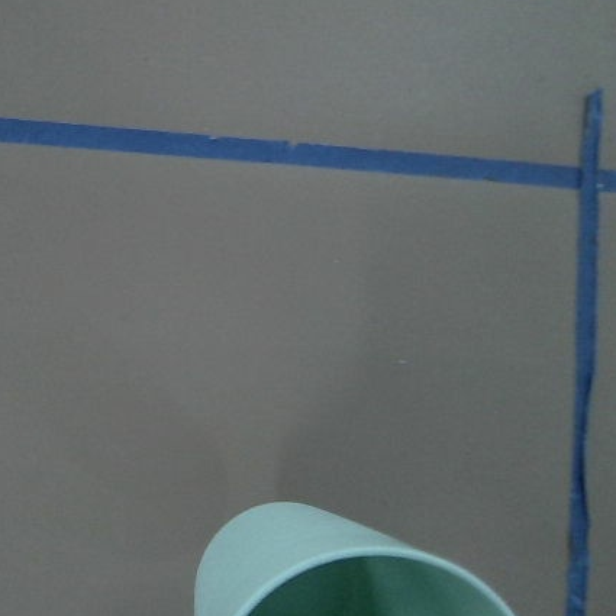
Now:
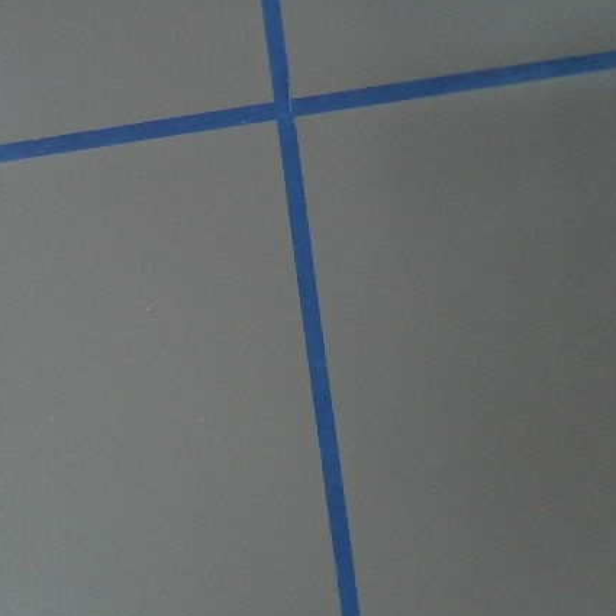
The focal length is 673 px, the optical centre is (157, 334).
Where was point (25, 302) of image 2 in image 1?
out of view
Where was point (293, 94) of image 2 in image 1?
out of view
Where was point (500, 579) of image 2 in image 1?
out of view
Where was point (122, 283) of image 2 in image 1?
out of view
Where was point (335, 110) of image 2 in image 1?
out of view
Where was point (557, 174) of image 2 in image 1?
out of view
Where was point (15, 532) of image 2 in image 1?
out of view
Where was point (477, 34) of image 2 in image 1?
out of view
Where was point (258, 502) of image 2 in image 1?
out of view
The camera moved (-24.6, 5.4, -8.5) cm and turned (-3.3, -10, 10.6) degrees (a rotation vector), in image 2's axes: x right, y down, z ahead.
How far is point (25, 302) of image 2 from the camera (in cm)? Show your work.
Same point in image 1: out of view, so can't triangulate
Depth ≈ 37.9 cm
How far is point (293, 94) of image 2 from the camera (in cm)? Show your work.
Same point in image 1: out of view, so can't triangulate
Depth ≈ 36.5 cm
